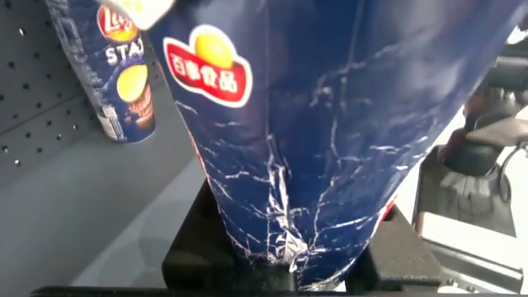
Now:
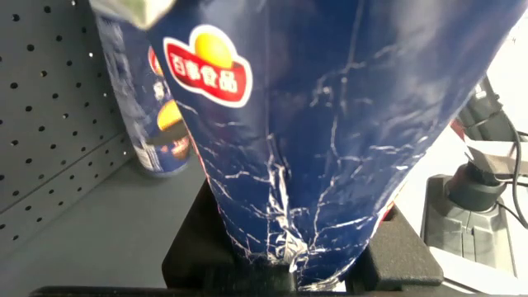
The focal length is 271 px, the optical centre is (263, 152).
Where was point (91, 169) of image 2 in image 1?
[51, 129]
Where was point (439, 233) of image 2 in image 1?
[433, 198]
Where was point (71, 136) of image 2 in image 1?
[21, 89]
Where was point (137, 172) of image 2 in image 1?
[104, 138]
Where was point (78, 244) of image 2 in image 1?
[34, 203]
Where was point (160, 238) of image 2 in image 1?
[121, 196]
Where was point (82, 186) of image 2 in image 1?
[42, 147]
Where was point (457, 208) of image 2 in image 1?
[453, 173]
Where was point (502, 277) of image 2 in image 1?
[500, 240]
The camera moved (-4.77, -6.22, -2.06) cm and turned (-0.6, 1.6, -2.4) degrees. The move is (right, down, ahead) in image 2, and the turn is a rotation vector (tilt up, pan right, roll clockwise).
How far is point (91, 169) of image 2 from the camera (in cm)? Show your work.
Same point in image 1: (51, 129)
Lens distortion: small
With the camera's turn undone = (51, 129) rotated by (0.6, -1.6, 2.4) degrees = (40, 116)
Parallax in y = 116 - 169 = -53 px
Pixels from centre = 116 - 152 = -36 px
Depth = (focal length * move down - pixels from centre * move ahead) / parallax = (271 * (-6.22) - (-36) * (-2.06)) / (-53) = (-1685.62 - 74.16) / (-53) = -1759.78 / (-53) = 33.2 cm
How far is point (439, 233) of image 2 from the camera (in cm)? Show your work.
Same point in image 1: (433, 198)
Lens distortion: small
With the camera's turn undone = (433, 198) rotated by (0.6, -1.6, 2.4) degrees = (420, 201)
Parallax in y = 201 - 233 = -32 px
Pixels from centre = 201 - 152 = 49 px
Depth = (focal length * move down - pixels from centre * move ahead) / parallax = (271 * (-6.22) - 49 * (-2.06)) / (-32) = (-1685.62 - (-100.94)) / (-32) = -1584.68 / (-32) = 49.5 cm
